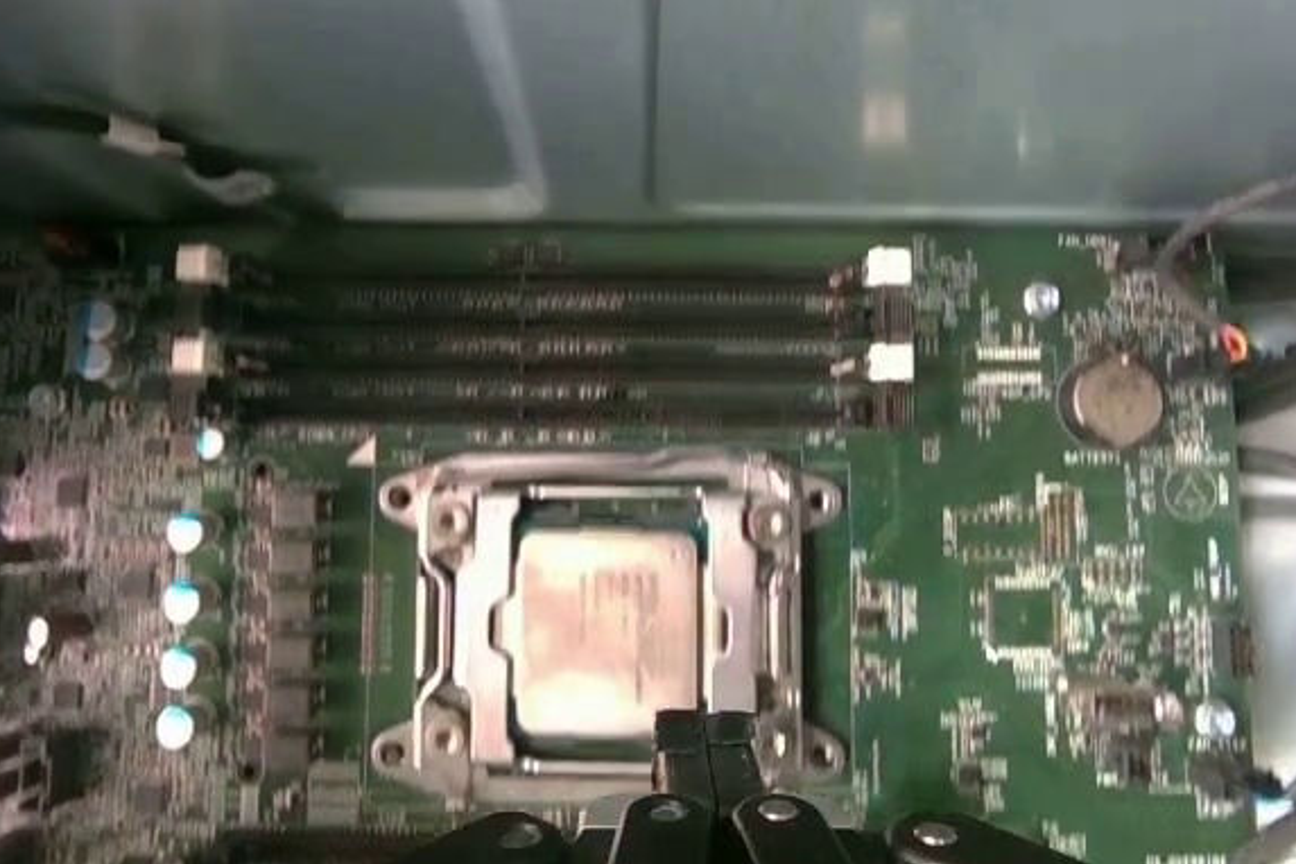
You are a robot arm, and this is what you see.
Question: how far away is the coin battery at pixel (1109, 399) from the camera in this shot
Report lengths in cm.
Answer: ~19.8 centimeters

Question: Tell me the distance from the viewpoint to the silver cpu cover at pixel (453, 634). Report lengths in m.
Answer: ~0.194 meters

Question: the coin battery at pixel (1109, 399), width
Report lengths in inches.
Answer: ~0.9 inches

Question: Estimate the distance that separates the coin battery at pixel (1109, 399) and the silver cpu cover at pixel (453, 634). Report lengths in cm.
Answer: ~15.3 centimeters

